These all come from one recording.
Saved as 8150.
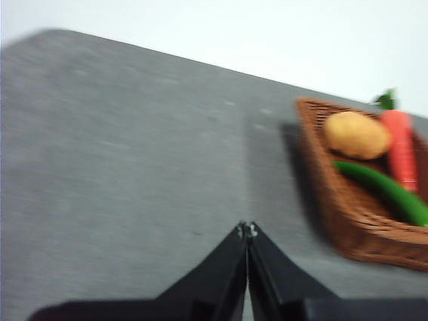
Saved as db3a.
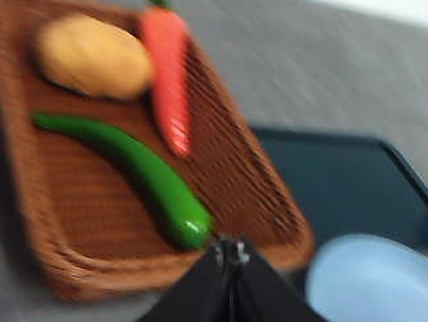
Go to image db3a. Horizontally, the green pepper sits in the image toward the left.
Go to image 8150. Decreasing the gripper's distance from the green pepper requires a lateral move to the right.
